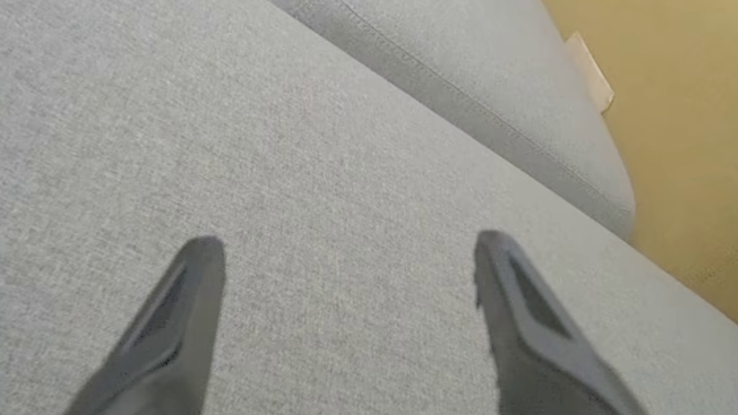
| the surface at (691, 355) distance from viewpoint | 48.9 centimetres |
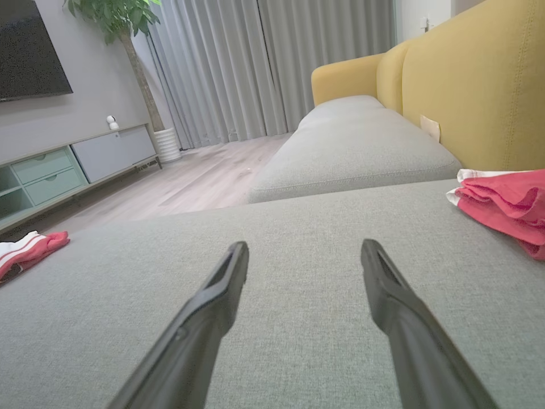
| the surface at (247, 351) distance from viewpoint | 21.4 centimetres |
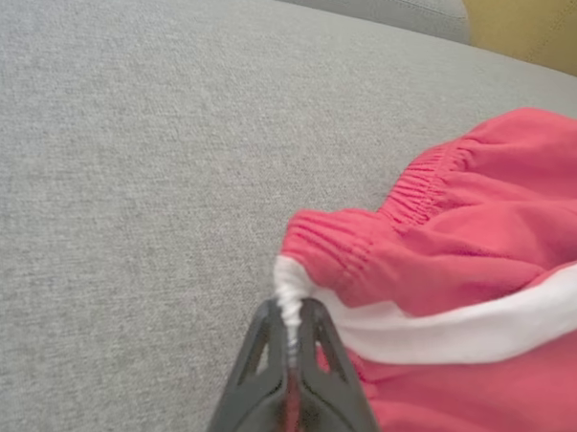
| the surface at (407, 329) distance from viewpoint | 11.6 centimetres |
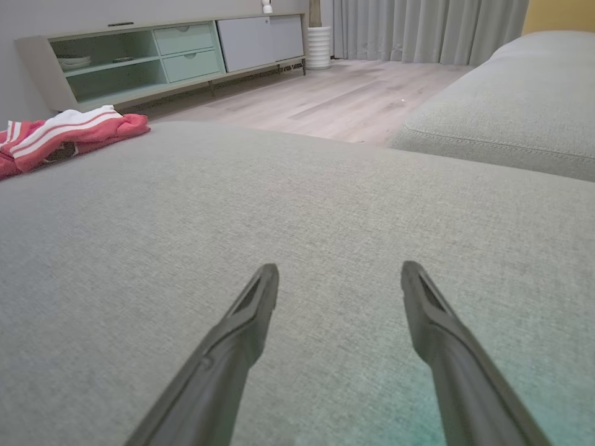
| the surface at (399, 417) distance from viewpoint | 9.9 centimetres |
